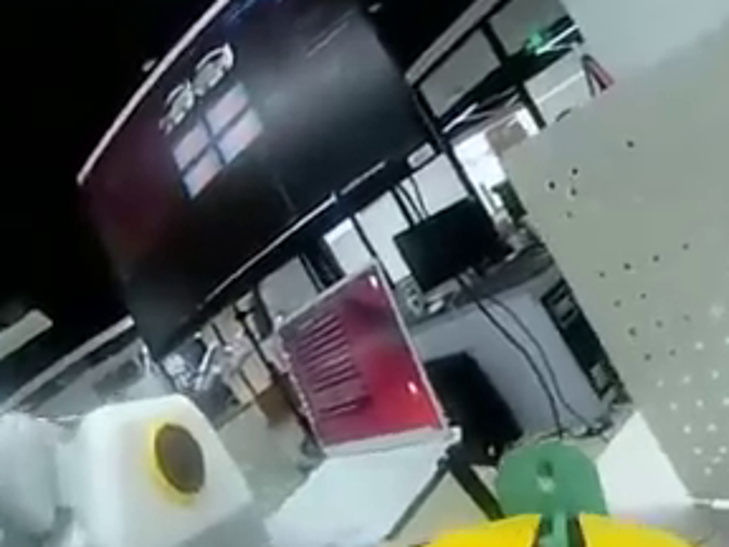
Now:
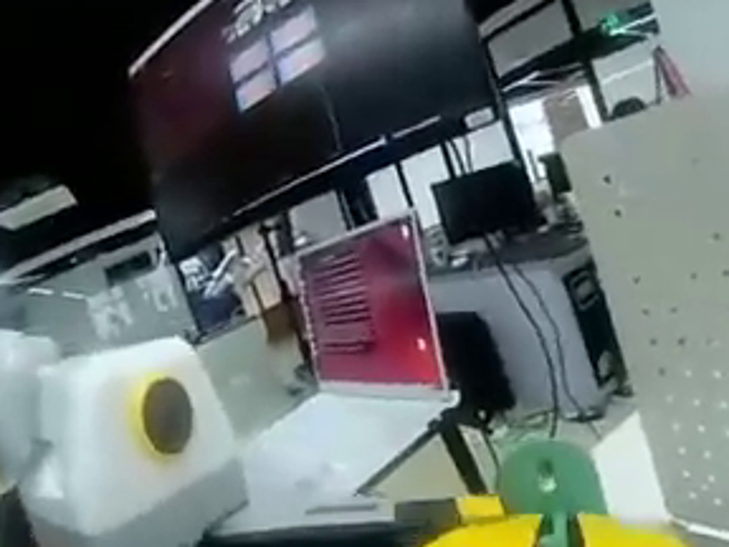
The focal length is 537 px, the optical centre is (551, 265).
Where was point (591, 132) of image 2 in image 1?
[527, 142]
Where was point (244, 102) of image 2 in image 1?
[193, 188]
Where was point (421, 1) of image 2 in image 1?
[344, 56]
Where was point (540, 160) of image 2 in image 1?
[494, 191]
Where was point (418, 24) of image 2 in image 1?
[346, 79]
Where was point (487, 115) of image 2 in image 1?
[428, 151]
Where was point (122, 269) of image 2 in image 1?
[111, 382]
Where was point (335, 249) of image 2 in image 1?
[310, 314]
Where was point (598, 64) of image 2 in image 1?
[531, 85]
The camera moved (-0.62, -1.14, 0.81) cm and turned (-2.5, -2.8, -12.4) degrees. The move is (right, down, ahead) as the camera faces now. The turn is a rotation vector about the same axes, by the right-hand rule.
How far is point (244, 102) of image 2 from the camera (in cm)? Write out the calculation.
Same point in image 1: (193, 188)
Lens distortion: too large to triangulate
Depth ≈ 61.0 cm
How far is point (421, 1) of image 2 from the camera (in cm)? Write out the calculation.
Same point in image 1: (344, 56)
Lens distortion: too large to triangulate
Depth ≈ 52.8 cm
